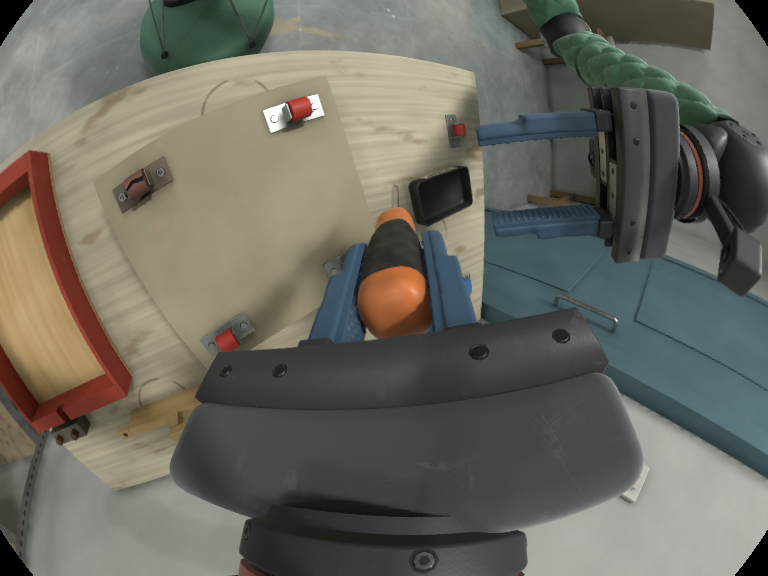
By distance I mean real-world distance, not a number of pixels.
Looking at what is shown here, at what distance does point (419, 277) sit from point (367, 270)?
0.078 ft

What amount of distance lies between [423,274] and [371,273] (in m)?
0.022

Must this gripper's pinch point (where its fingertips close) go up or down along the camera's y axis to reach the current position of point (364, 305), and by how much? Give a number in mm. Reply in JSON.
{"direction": "down", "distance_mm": 27}

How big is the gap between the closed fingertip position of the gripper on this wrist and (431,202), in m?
0.416

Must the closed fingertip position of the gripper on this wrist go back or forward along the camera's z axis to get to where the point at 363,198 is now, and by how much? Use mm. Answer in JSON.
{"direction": "forward", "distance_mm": 220}

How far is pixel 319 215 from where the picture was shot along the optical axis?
0.344 m

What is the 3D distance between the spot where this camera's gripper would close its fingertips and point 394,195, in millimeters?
102

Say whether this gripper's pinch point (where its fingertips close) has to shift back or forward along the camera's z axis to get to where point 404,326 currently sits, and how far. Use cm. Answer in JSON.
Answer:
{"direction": "back", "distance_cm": 4.6}

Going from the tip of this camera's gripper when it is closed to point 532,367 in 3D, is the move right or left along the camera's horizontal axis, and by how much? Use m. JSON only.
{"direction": "right", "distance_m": 0.024}

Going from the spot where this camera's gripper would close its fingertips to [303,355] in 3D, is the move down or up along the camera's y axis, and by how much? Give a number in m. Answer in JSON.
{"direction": "down", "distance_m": 0.038}

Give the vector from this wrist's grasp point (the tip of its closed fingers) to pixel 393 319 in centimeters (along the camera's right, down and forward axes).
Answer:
(-0.4, 3.2, -4.8)

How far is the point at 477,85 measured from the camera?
1.423m

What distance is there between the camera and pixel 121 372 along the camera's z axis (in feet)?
0.868

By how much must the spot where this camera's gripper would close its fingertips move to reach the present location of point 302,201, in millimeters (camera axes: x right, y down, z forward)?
(-110, -90, 173)

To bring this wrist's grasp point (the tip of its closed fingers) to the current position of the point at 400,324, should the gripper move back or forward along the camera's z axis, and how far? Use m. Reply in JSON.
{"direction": "back", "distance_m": 0.046}

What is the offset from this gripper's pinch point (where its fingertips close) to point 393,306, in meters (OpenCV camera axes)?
(-0.004, 0.027, -0.050)

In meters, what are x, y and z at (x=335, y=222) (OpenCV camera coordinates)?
(-0.066, -0.089, 0.360)

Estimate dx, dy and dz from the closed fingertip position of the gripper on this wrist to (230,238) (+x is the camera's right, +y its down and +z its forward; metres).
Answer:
(-0.191, -0.039, 0.137)

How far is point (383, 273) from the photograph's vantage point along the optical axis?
4.23 inches

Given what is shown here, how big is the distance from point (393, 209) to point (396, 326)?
9.4cm
